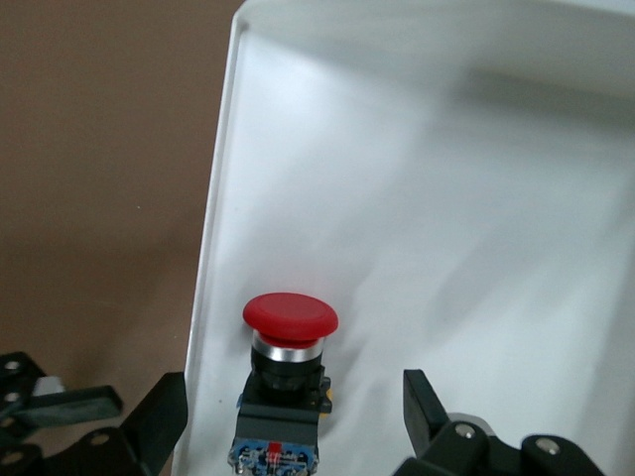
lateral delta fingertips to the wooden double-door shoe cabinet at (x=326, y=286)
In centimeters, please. Wooden double-door shoe cabinet not found
Tell me the sideways distance I'd have to cover to line up with the button at (x=288, y=369). In centimeters, please. Left 0.5 cm
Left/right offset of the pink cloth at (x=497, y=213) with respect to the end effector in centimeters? Not found
